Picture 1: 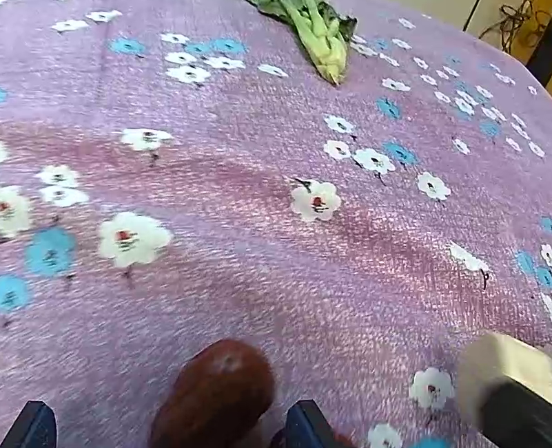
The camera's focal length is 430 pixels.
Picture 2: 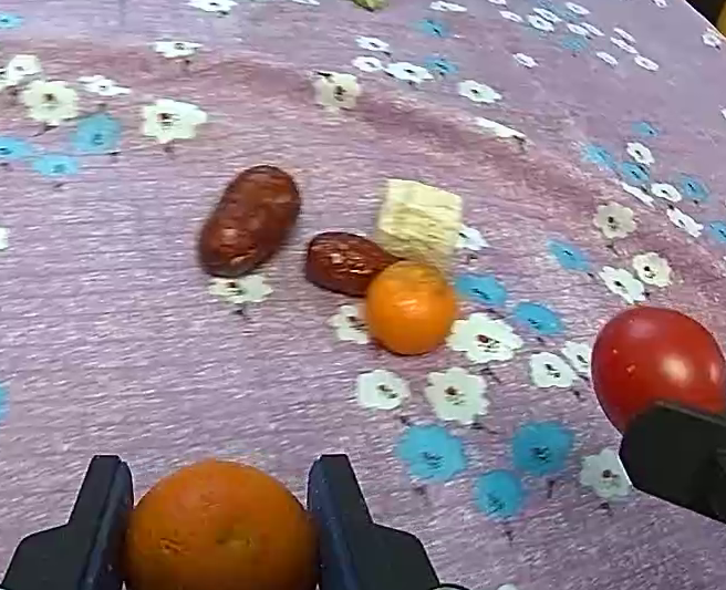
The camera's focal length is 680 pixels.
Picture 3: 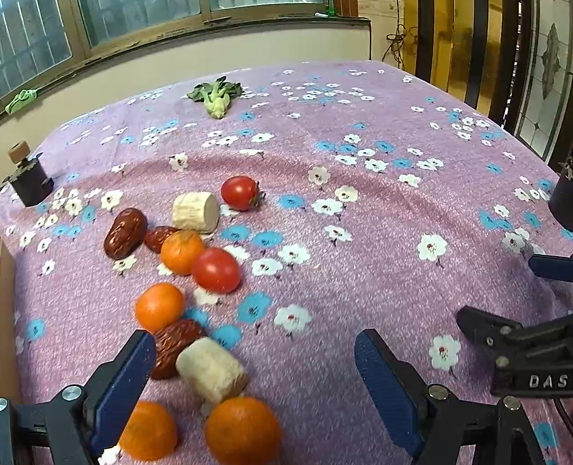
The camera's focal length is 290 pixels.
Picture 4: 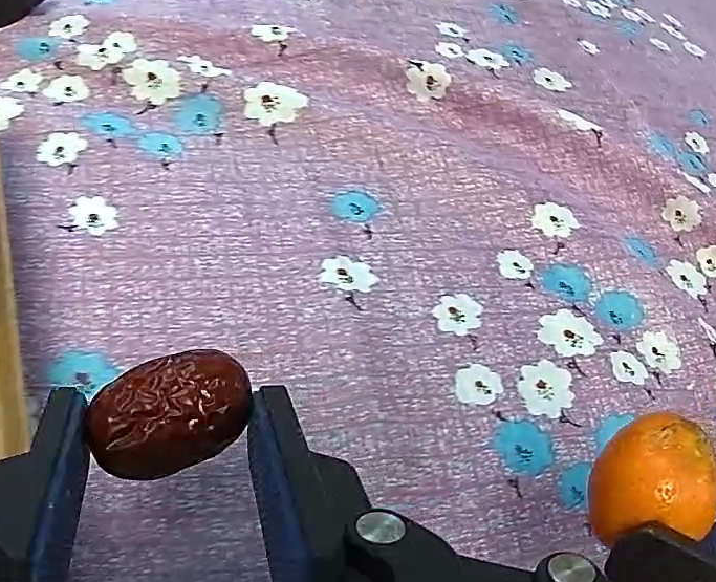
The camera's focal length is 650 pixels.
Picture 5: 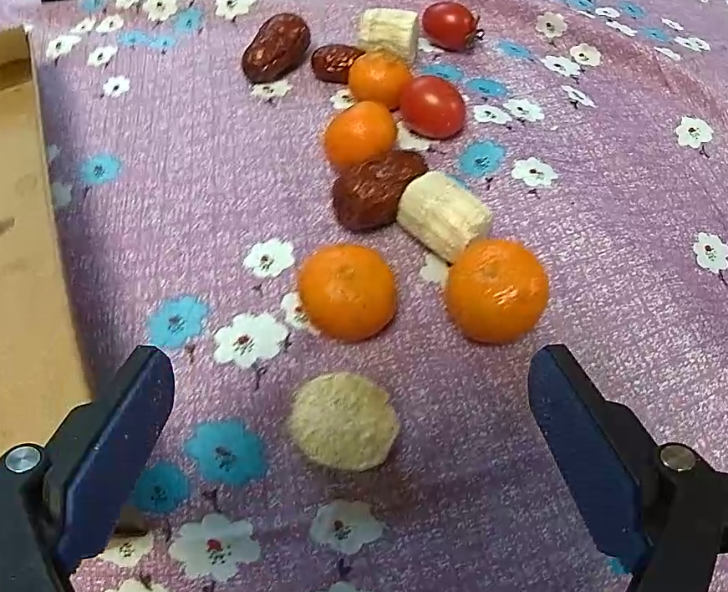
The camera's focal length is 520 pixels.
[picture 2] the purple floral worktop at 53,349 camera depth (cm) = 20.2
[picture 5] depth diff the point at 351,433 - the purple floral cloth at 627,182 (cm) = -8.0
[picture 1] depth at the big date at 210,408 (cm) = 11.2
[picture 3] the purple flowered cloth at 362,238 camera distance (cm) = 21.8
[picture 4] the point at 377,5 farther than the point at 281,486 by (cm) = 29.1
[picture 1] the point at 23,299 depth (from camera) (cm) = 13.7
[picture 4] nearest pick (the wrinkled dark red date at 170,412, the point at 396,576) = point at 396,576
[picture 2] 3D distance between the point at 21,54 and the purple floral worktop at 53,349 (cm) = 18.9
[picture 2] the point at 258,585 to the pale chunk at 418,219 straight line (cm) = 17.3
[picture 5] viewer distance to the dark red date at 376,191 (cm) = 19.1
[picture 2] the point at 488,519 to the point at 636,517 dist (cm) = 5.8
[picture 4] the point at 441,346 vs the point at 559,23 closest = point at 441,346
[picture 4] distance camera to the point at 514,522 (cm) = 19.3
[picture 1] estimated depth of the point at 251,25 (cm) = 34.9
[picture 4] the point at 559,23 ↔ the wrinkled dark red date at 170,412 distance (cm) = 43.2
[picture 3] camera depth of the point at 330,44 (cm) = 119.3
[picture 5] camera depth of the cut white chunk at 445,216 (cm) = 18.6
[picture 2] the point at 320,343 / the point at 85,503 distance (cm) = 14.1
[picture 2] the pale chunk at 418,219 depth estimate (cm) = 25.0
